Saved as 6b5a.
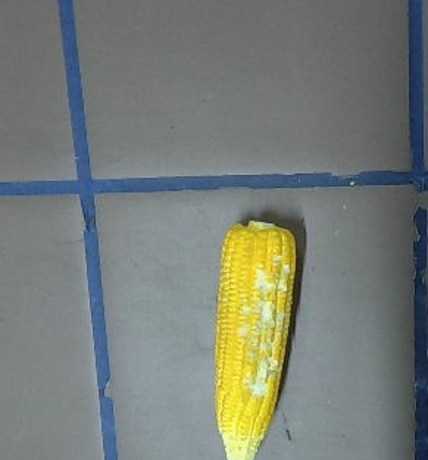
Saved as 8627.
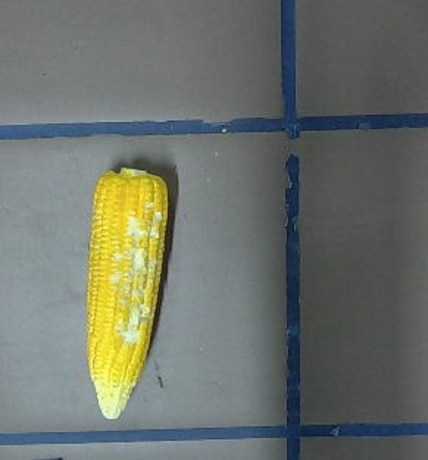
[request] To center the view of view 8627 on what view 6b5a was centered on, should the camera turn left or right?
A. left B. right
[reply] A.
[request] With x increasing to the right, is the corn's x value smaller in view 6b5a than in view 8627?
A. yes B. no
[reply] B.
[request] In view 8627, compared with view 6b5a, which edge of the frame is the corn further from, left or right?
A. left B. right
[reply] B.
